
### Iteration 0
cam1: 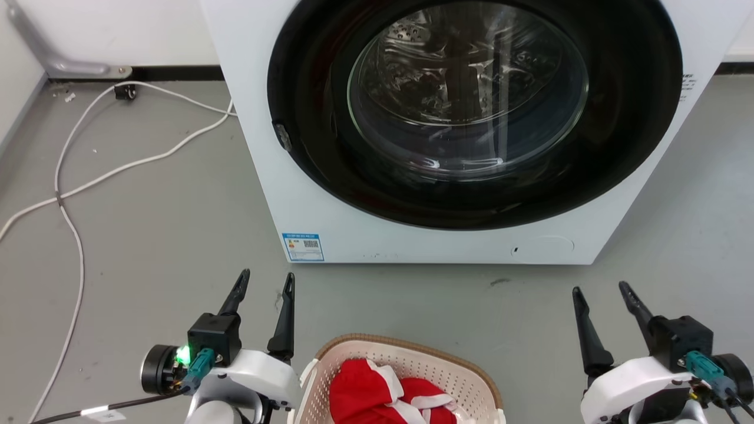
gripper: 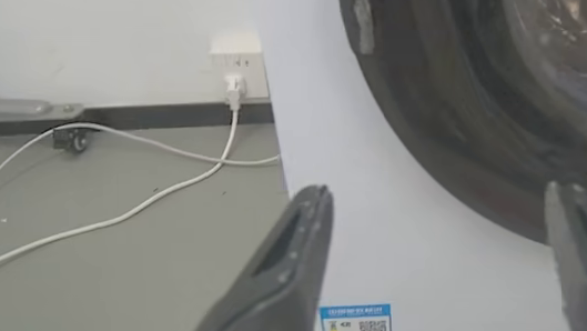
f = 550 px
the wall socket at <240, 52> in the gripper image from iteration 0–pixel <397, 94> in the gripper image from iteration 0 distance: 0.747 meters

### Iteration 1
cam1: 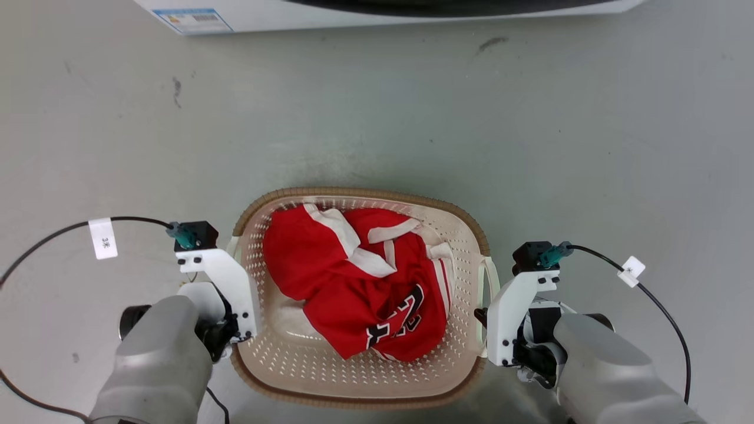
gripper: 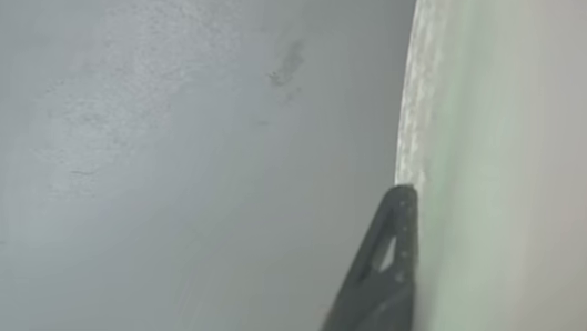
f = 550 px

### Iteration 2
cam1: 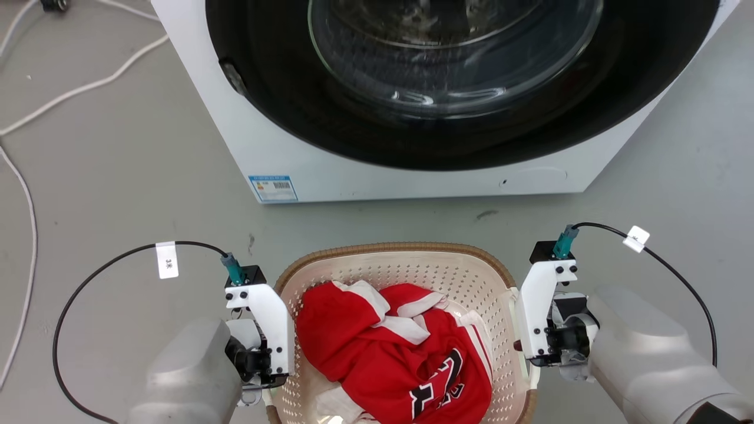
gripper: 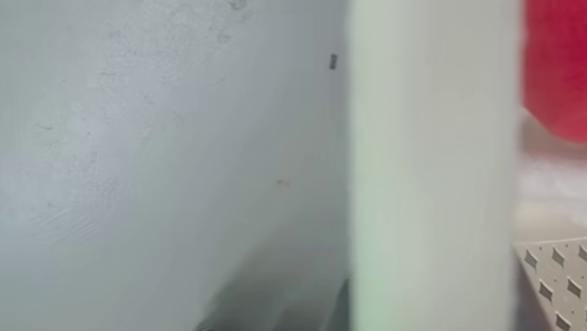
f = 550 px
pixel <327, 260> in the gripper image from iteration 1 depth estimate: 0.241 meters
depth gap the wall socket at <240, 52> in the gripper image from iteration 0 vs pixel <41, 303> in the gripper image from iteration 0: 0.217 meters
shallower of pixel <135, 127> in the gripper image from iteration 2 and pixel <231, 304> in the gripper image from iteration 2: pixel <135, 127> in the gripper image from iteration 2
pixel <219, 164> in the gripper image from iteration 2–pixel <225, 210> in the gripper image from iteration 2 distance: 0.034 meters
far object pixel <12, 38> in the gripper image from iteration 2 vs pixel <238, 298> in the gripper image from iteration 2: pixel <238, 298> in the gripper image from iteration 2
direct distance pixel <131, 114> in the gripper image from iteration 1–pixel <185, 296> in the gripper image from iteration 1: 0.086 meters
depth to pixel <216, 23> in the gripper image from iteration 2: 0.334 meters
